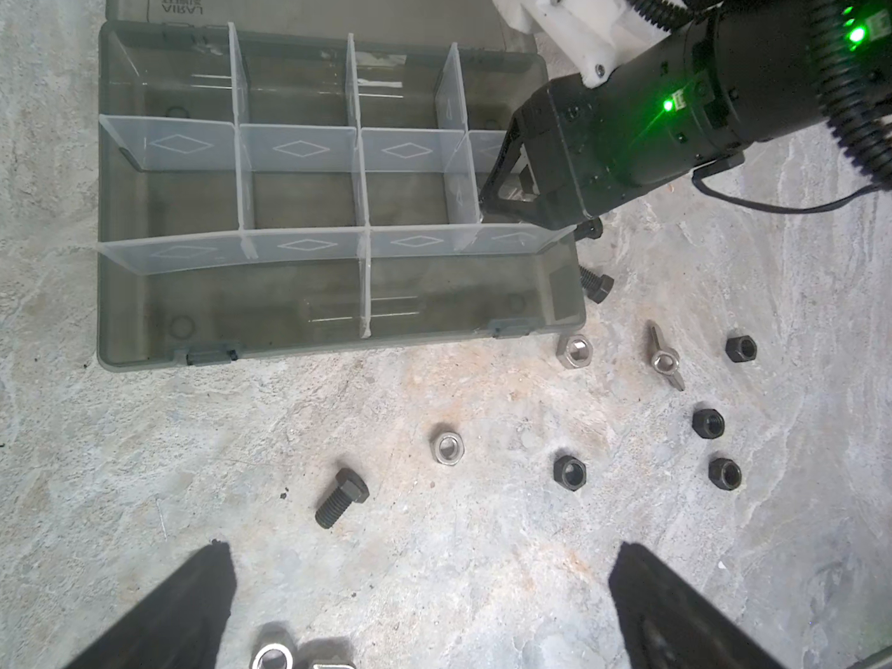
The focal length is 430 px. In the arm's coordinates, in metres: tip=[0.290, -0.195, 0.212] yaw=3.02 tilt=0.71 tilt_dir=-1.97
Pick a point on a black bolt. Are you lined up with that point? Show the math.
Black bolt: pixel (349, 493)
Spot straight below the gripper: (351, 471)
Offset right in the picture ≈ -0.002 m
Offset up in the picture ≈ -0.012 m
Picture right, in the arm's axes = (cos(yaw), sin(yaw)) = (cos(3.02), sin(3.02)) = (-0.993, 0.121)
Picture up, in the arm's axes = (-sin(yaw), cos(yaw)) = (-0.121, -0.993)
Move = offset right * picture right + offset up * picture up = -0.002 * (-0.993, 0.121) + (-0.012) * (-0.121, -0.993) = (0.003, 0.012) m
Goal = tip + move = (0.290, -0.195) + (0.003, 0.012) = (0.293, -0.183) m
Length of the move = sqrt(0.003^2 + 0.012^2) = 0.012 m
Lined up (within 0.02 m)? 0.012 < 0.02, so yes
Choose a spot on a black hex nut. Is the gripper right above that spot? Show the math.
Black hex nut: pixel (743, 348)
Spot straight below the gripper: (351, 471)
Offset right in the picture ≈ 0.344 m
Offset up in the picture ≈ 0.086 m
Picture right, in the arm's axes = (cos(yaw), sin(yaw)) = (cos(3.02), sin(3.02)) = (-0.993, 0.121)
Picture up, in the arm's axes = (-sin(yaw), cos(yaw)) = (-0.121, -0.993)
Move = offset right * picture right + offset up * picture up = 0.344 * (-0.993, 0.121) + 0.086 * (-0.121, -0.993) = (-0.352, -0.044) m
Goal = tip + move = (0.290, -0.195) + (-0.352, -0.044) = (-0.062, -0.239) m
Length of the move = sqrt((-0.352)^2 + (-0.044)^2) = 0.355 m
Lined up (within 0.02 m)? 0.355 >= 0.02, so no
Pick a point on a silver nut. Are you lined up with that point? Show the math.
Silver nut: pixel (573, 353)
Spot straight below the gripper: (351, 471)
Offset right in the picture ≈ 0.174 m
Offset up in the picture ≈ 0.077 m
Picture right, in the arm's axes = (cos(yaw), sin(yaw)) = (cos(3.02), sin(3.02)) = (-0.993, 0.121)
Picture up, in the arm's axes = (-sin(yaw), cos(yaw)) = (-0.121, -0.993)
Move = offset right * picture right + offset up * picture up = 0.174 * (-0.993, 0.121) + 0.077 * (-0.121, -0.993) = (-0.182, -0.055) m
Goal = tip + move = (0.290, -0.195) + (-0.182, -0.055) = (0.108, -0.250) m
Length of the move = sqrt((-0.182)^2 + (-0.055)^2) = 0.190 m
Lined up (within 0.02 m)? 0.190 >= 0.02, so no
